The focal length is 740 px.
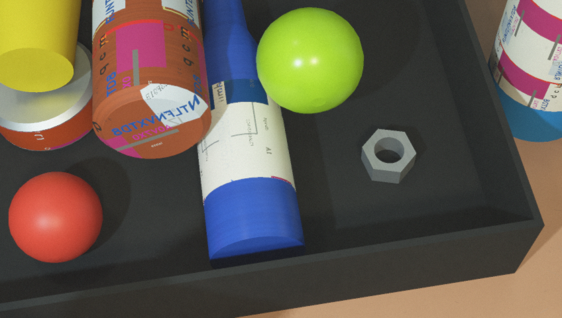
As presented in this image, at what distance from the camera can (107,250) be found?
0.50m

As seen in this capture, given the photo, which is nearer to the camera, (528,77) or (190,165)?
(528,77)

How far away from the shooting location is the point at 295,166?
1.721 ft

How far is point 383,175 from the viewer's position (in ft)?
1.66

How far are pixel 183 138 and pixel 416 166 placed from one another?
0.546 ft

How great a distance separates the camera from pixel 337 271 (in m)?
0.43

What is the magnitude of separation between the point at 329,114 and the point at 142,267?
173 mm

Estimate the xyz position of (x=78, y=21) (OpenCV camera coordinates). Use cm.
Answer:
(-14.2, -9.6, 52.0)

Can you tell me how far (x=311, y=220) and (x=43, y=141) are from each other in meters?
0.20

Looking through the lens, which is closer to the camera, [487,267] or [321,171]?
[487,267]

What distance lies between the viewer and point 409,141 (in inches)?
20.09

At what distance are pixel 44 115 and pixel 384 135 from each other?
236 mm

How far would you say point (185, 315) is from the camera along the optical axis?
457 mm

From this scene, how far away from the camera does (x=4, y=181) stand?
531mm

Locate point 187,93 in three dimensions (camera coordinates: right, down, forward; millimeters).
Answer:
(-55, -39, 438)

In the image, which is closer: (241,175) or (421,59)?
(241,175)

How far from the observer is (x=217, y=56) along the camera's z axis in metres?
0.50
